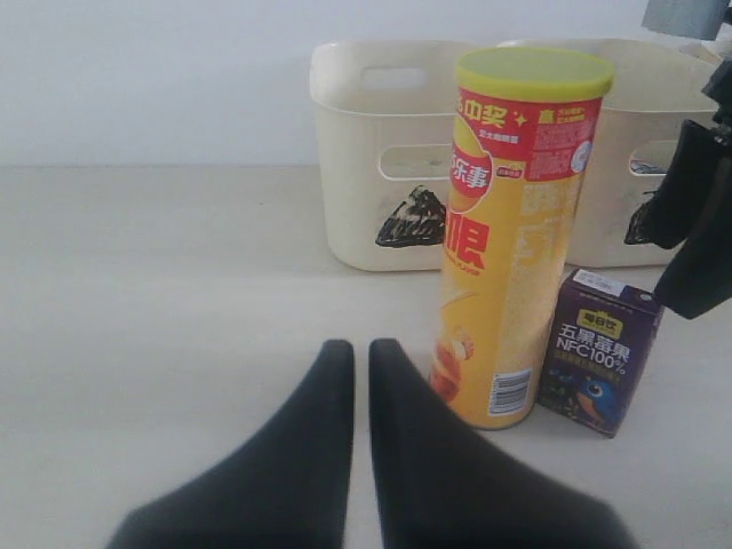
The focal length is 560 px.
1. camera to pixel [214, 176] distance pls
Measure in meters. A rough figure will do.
0.66 meters.
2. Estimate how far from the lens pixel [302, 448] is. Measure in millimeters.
73 millimeters.
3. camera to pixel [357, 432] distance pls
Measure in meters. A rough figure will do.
0.11 meters.
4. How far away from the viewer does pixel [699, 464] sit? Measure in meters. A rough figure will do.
0.32 meters.
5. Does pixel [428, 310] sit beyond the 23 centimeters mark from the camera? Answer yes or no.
Yes.
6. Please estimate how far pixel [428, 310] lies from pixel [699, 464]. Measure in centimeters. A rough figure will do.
20 centimeters.
